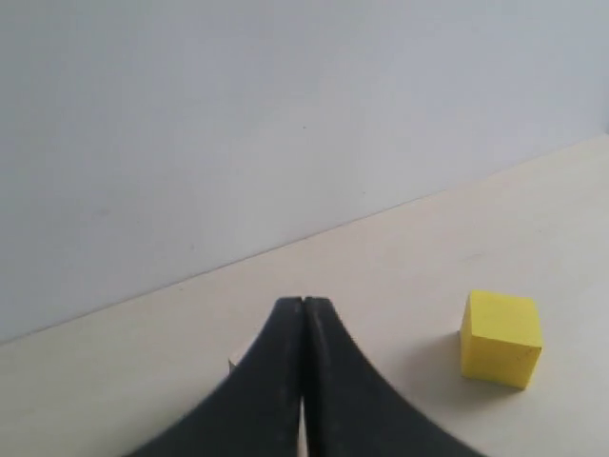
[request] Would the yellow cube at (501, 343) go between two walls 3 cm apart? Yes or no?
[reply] no
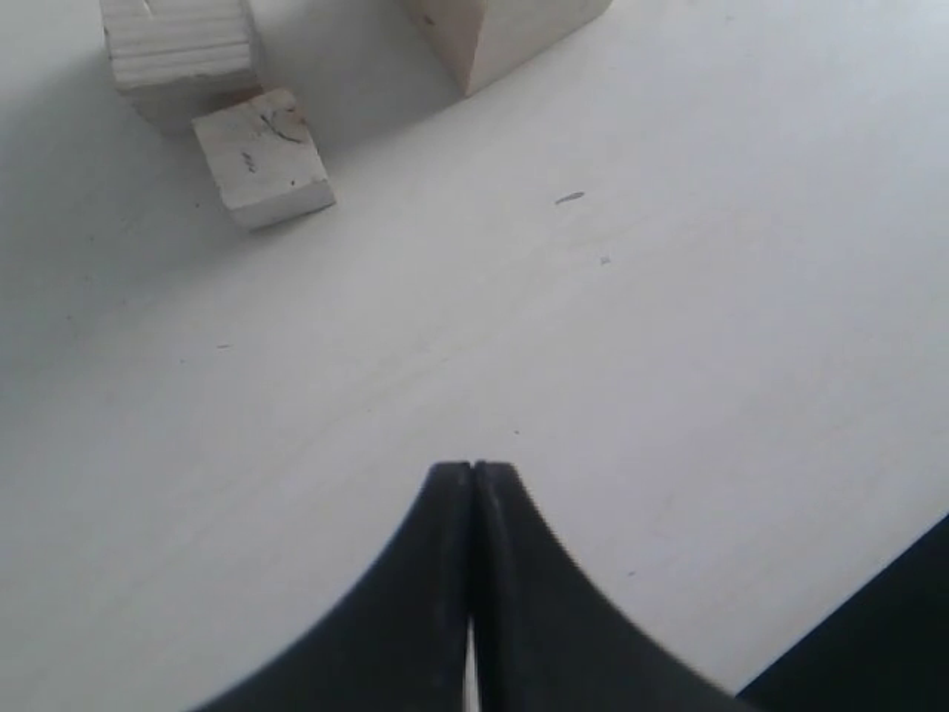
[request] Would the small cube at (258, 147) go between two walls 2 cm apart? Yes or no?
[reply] no
